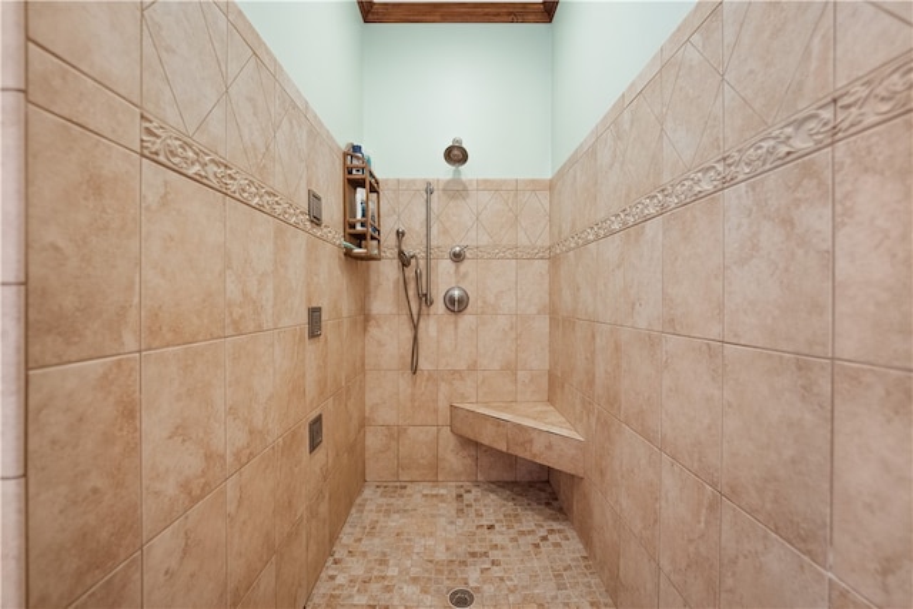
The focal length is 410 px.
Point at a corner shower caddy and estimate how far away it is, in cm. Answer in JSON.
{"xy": [354, 213], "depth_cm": 224.4}
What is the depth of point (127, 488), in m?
0.944
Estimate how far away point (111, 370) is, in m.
0.914
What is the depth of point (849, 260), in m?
0.900
